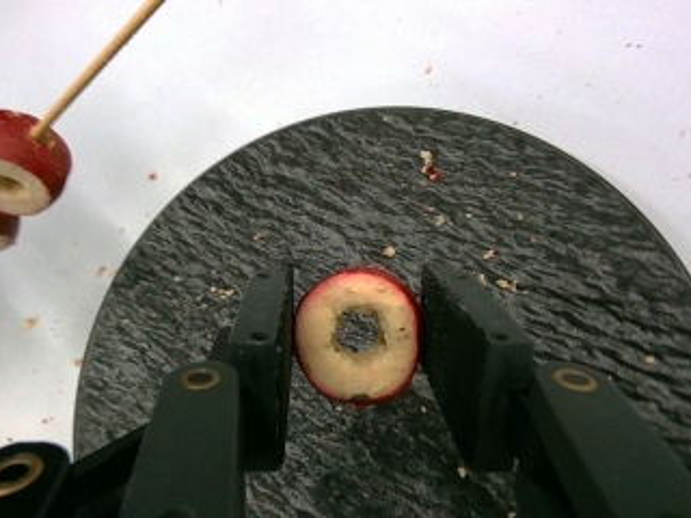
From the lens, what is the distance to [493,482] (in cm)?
14.5

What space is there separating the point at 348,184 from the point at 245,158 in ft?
0.152

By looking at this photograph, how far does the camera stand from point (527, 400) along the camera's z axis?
0.068 m

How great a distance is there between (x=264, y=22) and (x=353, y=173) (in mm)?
131

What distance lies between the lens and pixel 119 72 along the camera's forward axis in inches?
10.65

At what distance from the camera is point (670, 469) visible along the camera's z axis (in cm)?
5.1

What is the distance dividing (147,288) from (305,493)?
99mm

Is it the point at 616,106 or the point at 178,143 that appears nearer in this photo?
the point at 616,106

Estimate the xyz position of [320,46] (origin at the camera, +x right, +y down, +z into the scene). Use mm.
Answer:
(-13, -111, 244)

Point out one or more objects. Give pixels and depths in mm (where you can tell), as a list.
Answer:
- plate [551,247]: 164 mm
- cored red fruit ring [357,337]
- skewer [98,65]

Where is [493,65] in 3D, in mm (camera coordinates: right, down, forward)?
(67, -88, 217)

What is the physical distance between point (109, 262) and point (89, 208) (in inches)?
1.46

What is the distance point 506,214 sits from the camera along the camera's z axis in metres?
0.172

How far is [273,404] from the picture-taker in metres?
0.072

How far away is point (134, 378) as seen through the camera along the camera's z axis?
0.173 meters

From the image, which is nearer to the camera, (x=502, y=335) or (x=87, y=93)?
(x=502, y=335)

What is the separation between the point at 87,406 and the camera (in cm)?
16.7

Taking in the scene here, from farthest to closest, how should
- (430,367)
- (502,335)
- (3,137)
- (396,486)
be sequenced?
(396,486) > (3,137) > (430,367) > (502,335)
